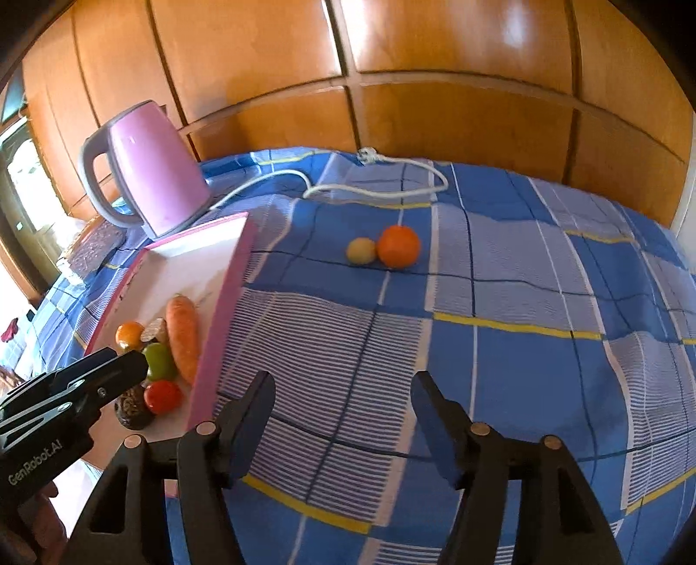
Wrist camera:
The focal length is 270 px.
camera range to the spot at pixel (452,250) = 9.4 in.
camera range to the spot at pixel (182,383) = 6.9 in.
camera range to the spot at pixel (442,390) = 6.1 in.
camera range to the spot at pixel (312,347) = 7.6 in.
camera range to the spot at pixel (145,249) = 11.9 in.
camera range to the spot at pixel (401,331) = 7.5 in.
